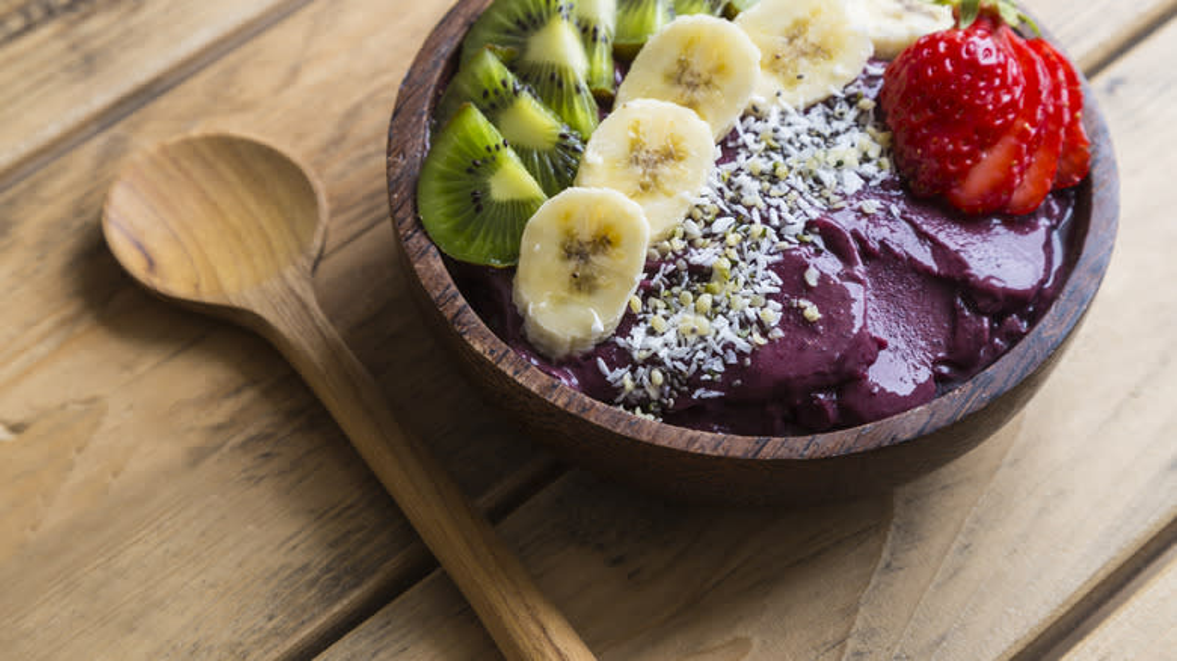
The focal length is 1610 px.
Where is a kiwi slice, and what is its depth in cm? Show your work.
Position in the image: (476, 192)
Endpoints: (459, 107), (491, 264)
Size in pixels = √((491 - 459)² + (264 - 107)²) = 160 px
Actual size ≈ 3.1 cm
Depth = focal length · actual size / size in pixels = 1610 · 3.1 / 160 = 31.2 cm
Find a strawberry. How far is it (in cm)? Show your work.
Position in the image: (949, 103)
Endpoints: (912, 189), (989, 20)
Size in pixels = √((989 - 912)² + (189 - 20)²) = 186 px
Actual size ≈ 3.6 cm
Depth = focal length · actual size / size in pixels = 1610 · 3.6 / 186 = 31.2 cm
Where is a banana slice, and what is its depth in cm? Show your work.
Position in the image: (578, 269)
Endpoints: (547, 355), (608, 189)
Size in pixels = √((608 - 547)² + (355 - 189)²) = 177 px
Actual size ≈ 3.3 cm
Depth = focal length · actual size / size in pixels = 1610 · 3.3 / 177 = 30.0 cm
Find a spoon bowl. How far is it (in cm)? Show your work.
Position in the image: (207, 216)
Endpoints: (103, 225), (326, 212)
Size in pixels = √((326 - 103)² + (225 - 212)²) = 223 px
Actual size ≈ 5.0 cm
Depth = focal length · actual size / size in pixels = 1610 · 5.0 / 223 = 36.1 cm
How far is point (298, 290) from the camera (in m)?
0.35
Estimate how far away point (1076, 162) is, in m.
0.32
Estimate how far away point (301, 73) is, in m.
0.39
